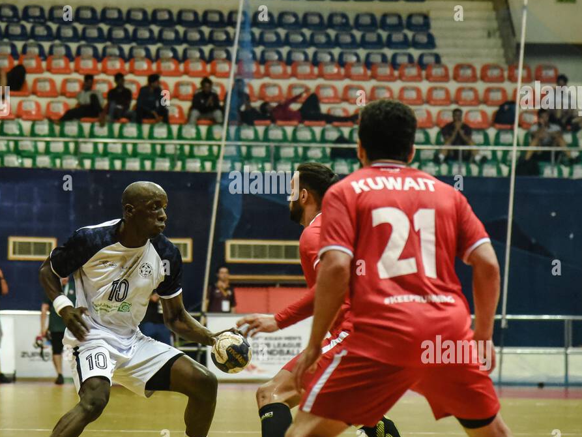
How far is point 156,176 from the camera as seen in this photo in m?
19.3

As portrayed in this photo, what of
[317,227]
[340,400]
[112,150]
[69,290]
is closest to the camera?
[340,400]

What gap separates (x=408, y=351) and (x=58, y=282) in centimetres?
279

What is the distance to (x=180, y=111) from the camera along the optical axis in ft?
71.4

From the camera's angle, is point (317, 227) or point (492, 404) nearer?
point (492, 404)

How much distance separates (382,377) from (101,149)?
15.9 metres

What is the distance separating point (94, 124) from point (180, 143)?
105 inches

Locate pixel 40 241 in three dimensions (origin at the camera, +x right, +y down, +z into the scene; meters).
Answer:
(-4.55, 0.41, 19.00)

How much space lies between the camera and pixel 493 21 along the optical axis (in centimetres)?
2740

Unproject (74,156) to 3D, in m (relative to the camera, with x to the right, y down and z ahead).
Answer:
(-4.01, -1.15, 19.45)

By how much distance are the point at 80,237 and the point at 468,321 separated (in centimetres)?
283

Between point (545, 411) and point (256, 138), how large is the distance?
8.15m

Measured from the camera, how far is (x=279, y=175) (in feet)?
60.9

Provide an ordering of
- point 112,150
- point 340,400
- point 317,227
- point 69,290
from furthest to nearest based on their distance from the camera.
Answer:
point 112,150, point 69,290, point 317,227, point 340,400

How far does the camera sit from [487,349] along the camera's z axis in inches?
203

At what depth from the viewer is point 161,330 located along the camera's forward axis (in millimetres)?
16524

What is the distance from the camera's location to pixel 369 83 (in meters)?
23.3

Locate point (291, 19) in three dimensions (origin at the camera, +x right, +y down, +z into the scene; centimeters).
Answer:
(0, -409, 2169)

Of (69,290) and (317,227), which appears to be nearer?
(317,227)

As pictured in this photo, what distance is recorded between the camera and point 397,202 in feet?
14.6

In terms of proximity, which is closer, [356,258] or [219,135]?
[356,258]

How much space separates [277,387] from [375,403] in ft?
5.95

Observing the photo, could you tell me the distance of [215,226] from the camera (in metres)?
19.1
